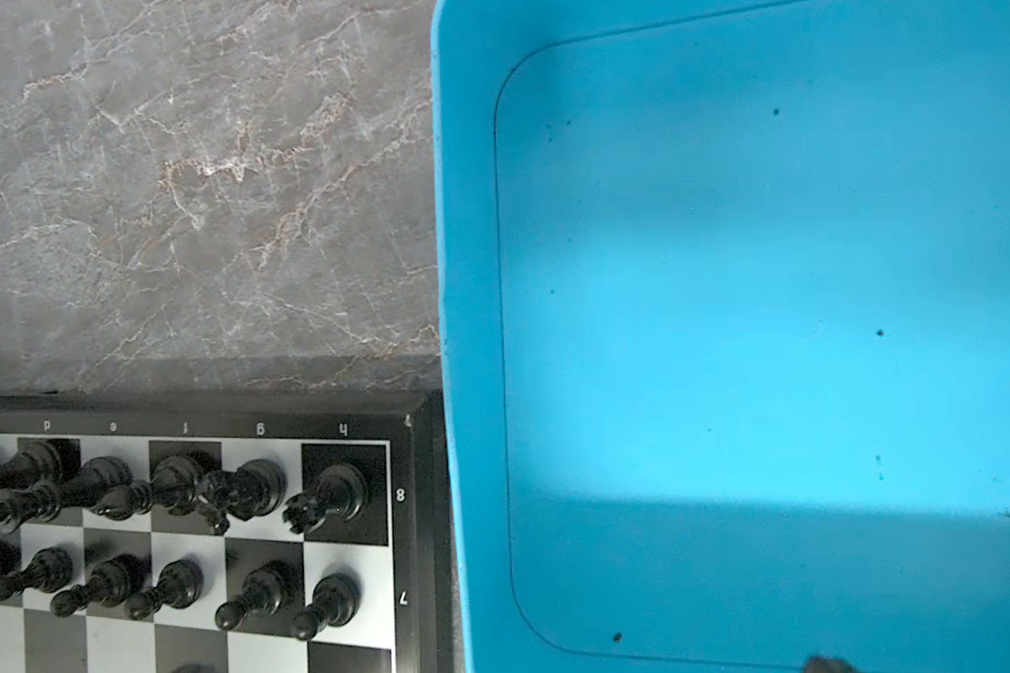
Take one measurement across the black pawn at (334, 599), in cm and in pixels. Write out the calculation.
Actual size: about 2.2 cm
Edge pixels: (308, 640), (350, 577)
Size in the image = sqrt((350 - 308)^2 + (640 - 577)^2) = 76 px
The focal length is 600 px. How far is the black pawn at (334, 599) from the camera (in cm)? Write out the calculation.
Distance from the camera = focal length * actual size / size in the image = 600 * 2.2 / 76 = 17.4 cm
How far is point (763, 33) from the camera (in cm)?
17.7
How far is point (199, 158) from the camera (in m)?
0.23
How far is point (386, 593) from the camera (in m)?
0.20
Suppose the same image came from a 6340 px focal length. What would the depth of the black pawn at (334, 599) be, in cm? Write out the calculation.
Distance from the camera = focal length * actual size / size in the image = 6340 * 2.2 / 76 = 183.5 cm
